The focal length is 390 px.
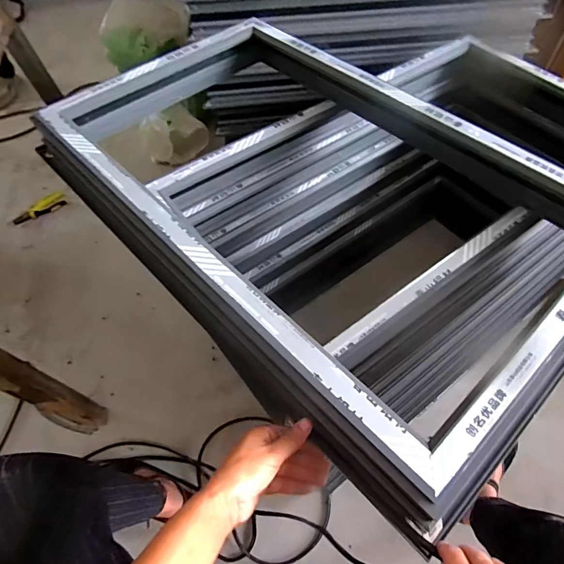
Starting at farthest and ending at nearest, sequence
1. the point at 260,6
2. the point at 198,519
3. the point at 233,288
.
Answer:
the point at 260,6 > the point at 233,288 > the point at 198,519

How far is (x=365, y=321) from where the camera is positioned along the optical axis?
50.9cm

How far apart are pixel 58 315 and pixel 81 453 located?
421 millimetres

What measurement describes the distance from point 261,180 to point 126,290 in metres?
0.65

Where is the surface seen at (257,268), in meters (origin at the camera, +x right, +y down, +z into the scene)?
(-0.048, -0.027, 0.989)

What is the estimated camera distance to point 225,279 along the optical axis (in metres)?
0.49

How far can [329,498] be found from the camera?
0.84 metres

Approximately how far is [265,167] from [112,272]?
71.2cm

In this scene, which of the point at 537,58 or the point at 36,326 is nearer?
the point at 537,58

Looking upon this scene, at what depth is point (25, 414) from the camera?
1125 millimetres

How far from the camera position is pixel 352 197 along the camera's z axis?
1.03m

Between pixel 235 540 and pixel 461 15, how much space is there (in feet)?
4.57

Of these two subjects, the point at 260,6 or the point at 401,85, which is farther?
the point at 260,6

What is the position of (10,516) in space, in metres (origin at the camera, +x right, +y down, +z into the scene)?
(-0.298, 0.268, 0.474)

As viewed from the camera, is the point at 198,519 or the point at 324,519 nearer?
the point at 198,519

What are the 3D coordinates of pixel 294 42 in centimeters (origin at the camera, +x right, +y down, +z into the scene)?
(3.8, -46.4, 80.9)

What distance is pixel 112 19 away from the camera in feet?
5.60

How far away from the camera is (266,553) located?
81.4cm

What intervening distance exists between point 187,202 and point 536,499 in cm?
100.5

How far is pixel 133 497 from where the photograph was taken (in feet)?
2.16

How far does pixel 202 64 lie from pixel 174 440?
0.89 metres

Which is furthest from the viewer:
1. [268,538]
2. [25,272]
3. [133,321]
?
[25,272]

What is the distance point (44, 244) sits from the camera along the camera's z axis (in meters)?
1.54
